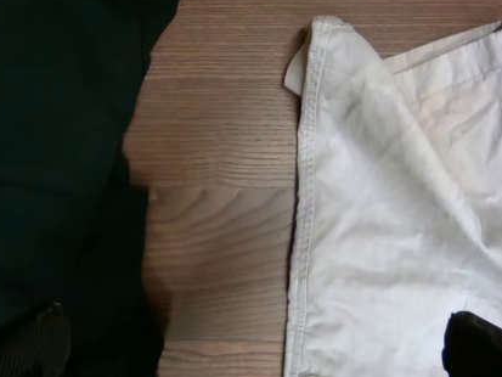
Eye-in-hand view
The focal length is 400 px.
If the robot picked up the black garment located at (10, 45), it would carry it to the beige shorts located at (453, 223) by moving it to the right in the frame.
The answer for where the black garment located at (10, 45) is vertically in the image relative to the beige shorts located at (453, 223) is up.
